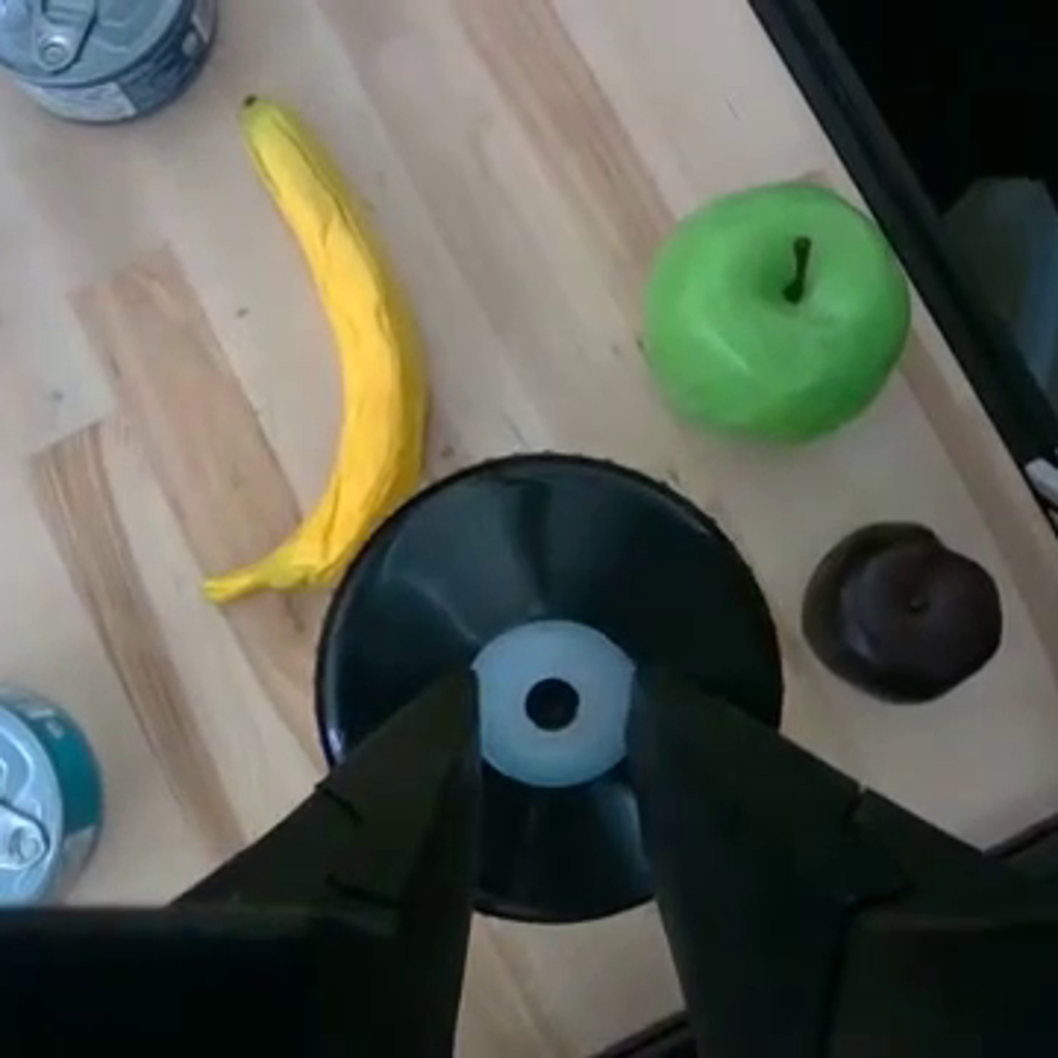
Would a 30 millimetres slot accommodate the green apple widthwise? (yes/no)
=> no
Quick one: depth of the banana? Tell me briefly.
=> The depth at the banana is 310 millimetres.
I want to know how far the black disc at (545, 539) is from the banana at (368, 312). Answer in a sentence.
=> Taking depth into account, the black disc at (545, 539) and the banana at (368, 312) are 198 millimetres apart.
